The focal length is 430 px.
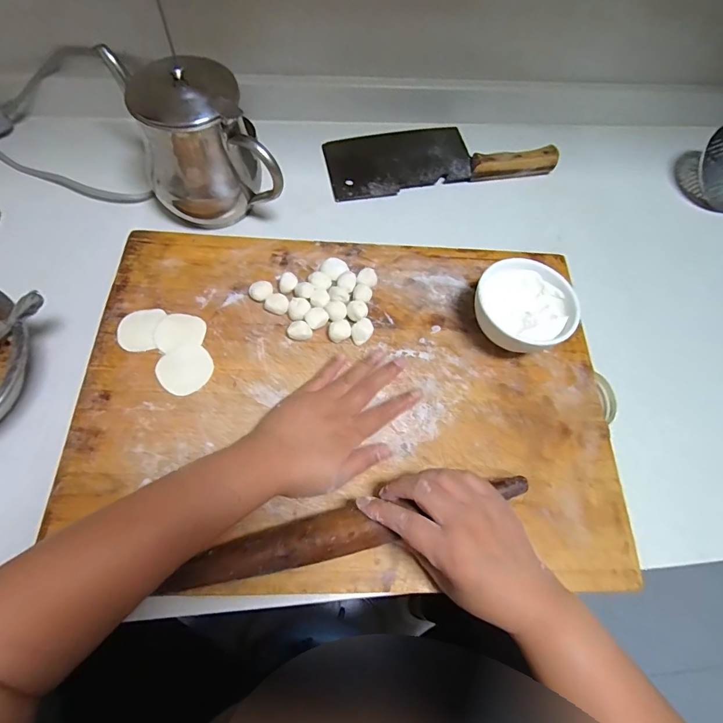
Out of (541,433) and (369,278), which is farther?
(369,278)

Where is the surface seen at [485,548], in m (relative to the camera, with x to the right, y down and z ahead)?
(0.088, 0.133, 0.305)

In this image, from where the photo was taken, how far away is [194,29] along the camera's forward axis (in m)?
0.525

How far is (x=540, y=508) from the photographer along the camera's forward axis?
15.28 inches

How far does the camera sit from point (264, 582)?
0.347 meters

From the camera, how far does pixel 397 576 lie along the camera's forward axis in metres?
0.354

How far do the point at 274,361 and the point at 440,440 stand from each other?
0.178 metres

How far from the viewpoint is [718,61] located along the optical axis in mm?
583

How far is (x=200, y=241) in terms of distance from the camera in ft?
1.581

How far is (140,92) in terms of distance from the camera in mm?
410

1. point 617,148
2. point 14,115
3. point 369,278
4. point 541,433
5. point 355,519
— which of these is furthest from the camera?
point 617,148

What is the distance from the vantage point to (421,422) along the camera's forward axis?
411mm

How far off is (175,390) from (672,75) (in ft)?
2.521

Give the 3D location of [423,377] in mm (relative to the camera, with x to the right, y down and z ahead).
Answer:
(62, 16, 431)

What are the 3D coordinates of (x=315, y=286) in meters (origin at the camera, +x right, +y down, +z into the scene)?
(-0.048, -0.078, 0.447)

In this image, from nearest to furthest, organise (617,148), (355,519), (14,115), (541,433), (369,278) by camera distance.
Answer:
(355,519) < (541,433) < (369,278) < (14,115) < (617,148)

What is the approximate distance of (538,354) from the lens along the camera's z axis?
453 millimetres

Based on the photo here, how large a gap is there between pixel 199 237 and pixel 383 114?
1.072 ft

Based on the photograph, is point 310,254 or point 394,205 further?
point 394,205

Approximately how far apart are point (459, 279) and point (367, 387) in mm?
181

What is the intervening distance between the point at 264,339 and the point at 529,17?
0.564 meters

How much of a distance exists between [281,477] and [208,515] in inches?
2.27

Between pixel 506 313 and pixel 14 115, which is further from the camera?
pixel 14 115
